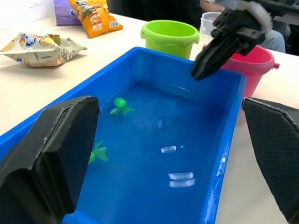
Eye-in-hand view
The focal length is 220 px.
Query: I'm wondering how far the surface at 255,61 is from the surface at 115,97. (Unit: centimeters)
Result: Just about 22.8 cm.
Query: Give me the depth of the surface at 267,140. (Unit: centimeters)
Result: Roughly 7.6 cm from the viewpoint.
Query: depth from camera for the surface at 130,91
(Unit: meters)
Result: That's 0.374 m.
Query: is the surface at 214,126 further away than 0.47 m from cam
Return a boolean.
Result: False
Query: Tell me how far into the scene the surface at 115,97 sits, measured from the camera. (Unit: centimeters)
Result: I'd estimate 34.9 cm.
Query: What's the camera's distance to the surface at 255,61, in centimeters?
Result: It's about 33.1 cm away.
